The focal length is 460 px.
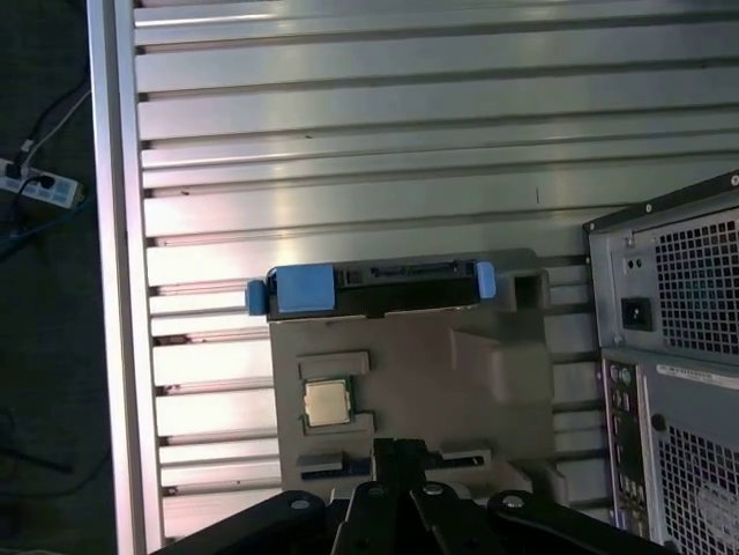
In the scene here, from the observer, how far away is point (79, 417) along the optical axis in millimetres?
1179

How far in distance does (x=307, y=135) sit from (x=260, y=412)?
8.94 inches

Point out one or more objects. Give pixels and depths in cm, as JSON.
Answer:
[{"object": "processor chip", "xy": [326, 404], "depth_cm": 34.6}]

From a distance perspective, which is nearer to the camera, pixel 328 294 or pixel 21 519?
pixel 328 294

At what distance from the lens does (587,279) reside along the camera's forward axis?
37.5 cm

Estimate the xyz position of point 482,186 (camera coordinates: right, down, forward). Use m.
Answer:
(0.094, -0.080, 0.376)

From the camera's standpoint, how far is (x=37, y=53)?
4.002 feet

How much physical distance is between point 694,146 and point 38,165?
1.426 meters

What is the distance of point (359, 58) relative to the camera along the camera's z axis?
0.378 m

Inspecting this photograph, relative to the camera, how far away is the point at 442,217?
0.375 meters

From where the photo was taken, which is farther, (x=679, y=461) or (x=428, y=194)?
(x=428, y=194)

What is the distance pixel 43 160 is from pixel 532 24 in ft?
4.253

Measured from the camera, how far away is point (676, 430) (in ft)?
0.921

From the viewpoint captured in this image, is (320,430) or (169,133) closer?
(320,430)

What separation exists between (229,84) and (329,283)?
0.826 ft

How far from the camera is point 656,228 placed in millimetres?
308

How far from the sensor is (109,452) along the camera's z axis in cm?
117.9

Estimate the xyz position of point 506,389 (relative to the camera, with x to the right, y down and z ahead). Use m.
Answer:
(0.069, 0.052, 0.226)
